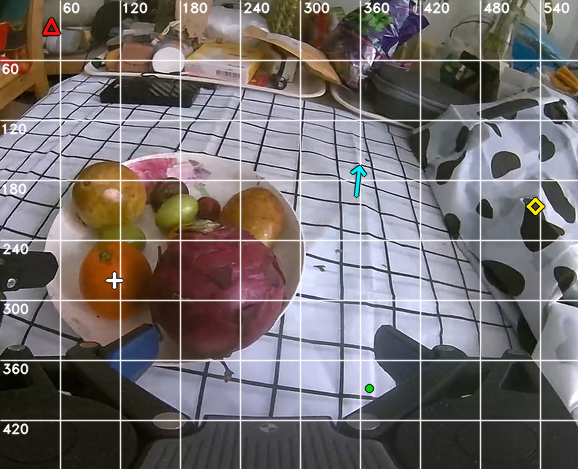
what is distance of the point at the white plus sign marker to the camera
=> I'd estimate 176 mm.
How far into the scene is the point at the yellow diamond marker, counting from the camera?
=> I'd say 301 mm.
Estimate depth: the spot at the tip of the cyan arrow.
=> Close to 392 mm.
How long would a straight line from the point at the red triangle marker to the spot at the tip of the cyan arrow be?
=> Around 1020 mm.
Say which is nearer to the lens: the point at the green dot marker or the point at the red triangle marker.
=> Pretty sure it's the point at the green dot marker.
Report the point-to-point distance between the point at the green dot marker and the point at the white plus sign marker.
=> About 186 mm, straight-line.
